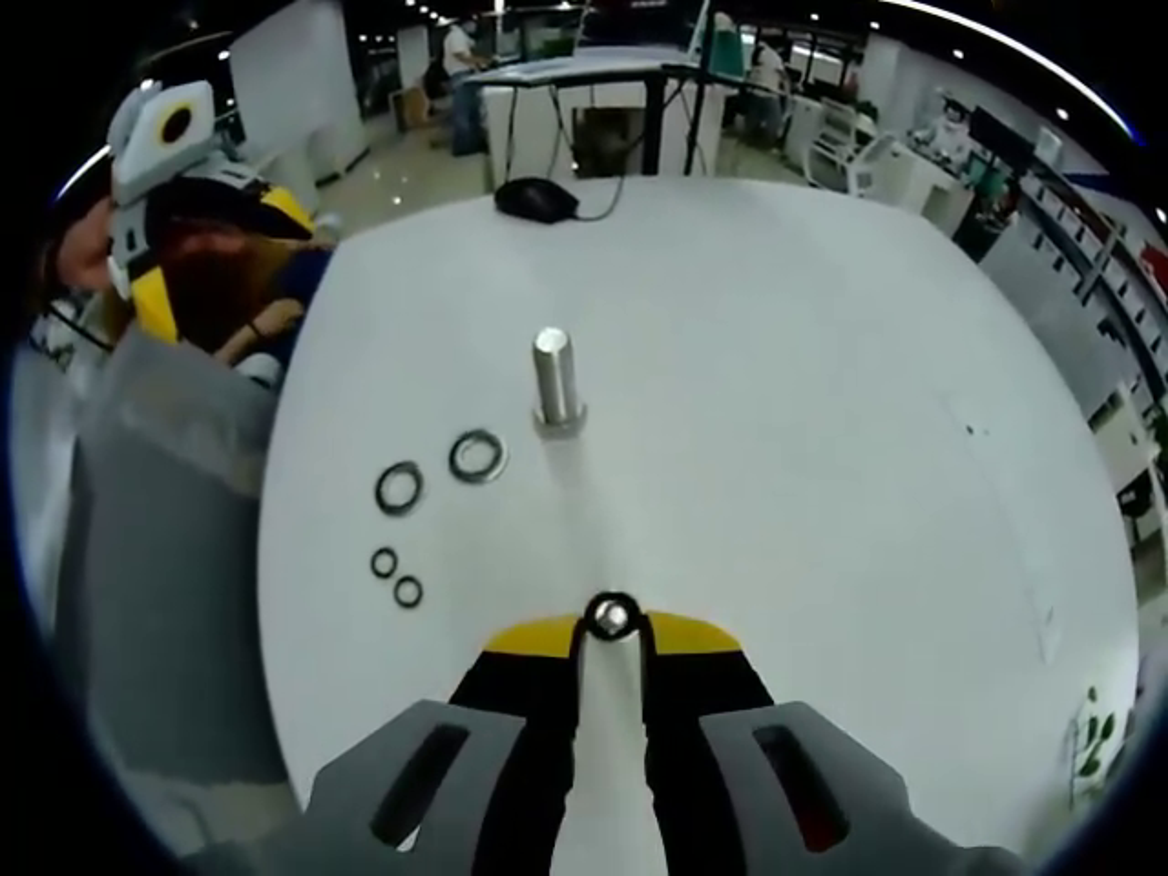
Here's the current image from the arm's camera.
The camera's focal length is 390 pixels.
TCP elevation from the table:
6.0 centimeters
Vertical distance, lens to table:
19.9 centimeters
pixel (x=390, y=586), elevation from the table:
0.0 centimeters
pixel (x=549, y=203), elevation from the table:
1.9 centimeters
